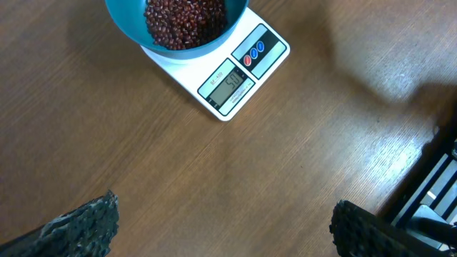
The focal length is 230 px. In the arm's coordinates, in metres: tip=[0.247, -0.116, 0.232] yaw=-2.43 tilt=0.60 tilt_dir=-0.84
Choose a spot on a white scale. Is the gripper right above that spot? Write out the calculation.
White scale: at (223, 76)
Where the gripper would land: (230, 176)
Error right in the image ≈ -0.012 m
Error up in the image ≈ 0.142 m
Image right, in the arm's axes = (cos(yaw), sin(yaw)) = (cos(-2.43), sin(-2.43)) = (-0.757, -0.653)
Image up, in the arm's axes = (-sin(yaw), cos(yaw)) = (0.653, -0.757)
Move = error right × image right + error up × image up = -0.012 × (-0.757, -0.653) + 0.142 × (0.653, -0.757) = (0.102, -0.100) m
New position = tip + move = (0.247, -0.116) + (0.102, -0.100) = (0.349, -0.216) m
Distance to move = √(0.102² + (-0.100)²) = 0.143 m
Lined up (within 0.02 m)? 0.143 ≥ 0.02, so no
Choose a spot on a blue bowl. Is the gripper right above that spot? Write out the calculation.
Blue bowl: at (126, 10)
Where the gripper would land: (230, 176)
Error right in the image ≈ -0.132 m
Error up in the image ≈ 0.206 m
Image right, in the arm's axes = (cos(yaw), sin(yaw)) = (cos(-2.43), sin(-2.43)) = (-0.757, -0.653)
Image up, in the arm's axes = (-sin(yaw), cos(yaw)) = (0.653, -0.757)
Move = error right × image right + error up × image up = -0.132 × (-0.757, -0.653) + 0.206 × (0.653, -0.757) = (0.234, -0.070) m
New position = tip + move = (0.247, -0.116) + (0.234, -0.070) = (0.481, -0.186) m
Distance to move = √(0.234² + (-0.070)²) = 0.244 m
Lined up (within 0.02 m)? 0.244 ≥ 0.02, so no
